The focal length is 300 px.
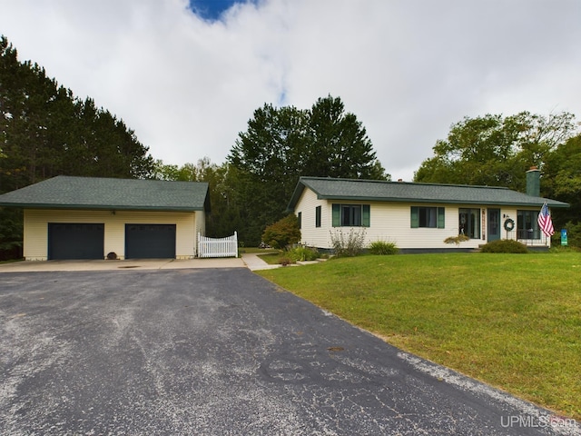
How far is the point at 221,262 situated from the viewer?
49.9 ft

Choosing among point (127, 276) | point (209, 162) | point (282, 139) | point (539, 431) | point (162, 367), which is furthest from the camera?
point (209, 162)

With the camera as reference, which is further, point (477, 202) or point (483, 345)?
point (477, 202)

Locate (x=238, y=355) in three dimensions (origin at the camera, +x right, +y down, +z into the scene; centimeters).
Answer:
(-63, 167, 365)

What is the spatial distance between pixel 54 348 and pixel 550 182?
33935 millimetres

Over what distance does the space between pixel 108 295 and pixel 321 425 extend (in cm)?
688

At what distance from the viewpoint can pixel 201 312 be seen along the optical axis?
5.72m

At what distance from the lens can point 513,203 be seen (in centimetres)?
1695

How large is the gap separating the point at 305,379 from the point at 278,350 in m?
0.89

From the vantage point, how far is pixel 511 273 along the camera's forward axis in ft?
24.1

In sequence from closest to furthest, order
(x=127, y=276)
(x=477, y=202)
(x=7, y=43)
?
(x=127, y=276)
(x=477, y=202)
(x=7, y=43)

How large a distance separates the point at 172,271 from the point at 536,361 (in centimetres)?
1158

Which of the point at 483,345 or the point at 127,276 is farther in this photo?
the point at 127,276

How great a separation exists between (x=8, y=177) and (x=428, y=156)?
43507 millimetres

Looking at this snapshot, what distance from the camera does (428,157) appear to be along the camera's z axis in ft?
136

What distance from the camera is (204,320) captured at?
5.21 m

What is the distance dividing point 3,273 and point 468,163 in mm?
37341

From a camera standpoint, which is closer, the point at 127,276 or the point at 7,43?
the point at 127,276

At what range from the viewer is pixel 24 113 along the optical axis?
2133 centimetres

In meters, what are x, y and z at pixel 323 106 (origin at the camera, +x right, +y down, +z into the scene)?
(3.53, -11.84, 32.03)

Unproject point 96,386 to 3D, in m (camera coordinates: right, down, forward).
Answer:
(-1.86, 1.61, 2.88)

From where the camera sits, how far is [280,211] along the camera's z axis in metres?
28.8

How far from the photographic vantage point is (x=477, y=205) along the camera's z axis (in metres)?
16.9
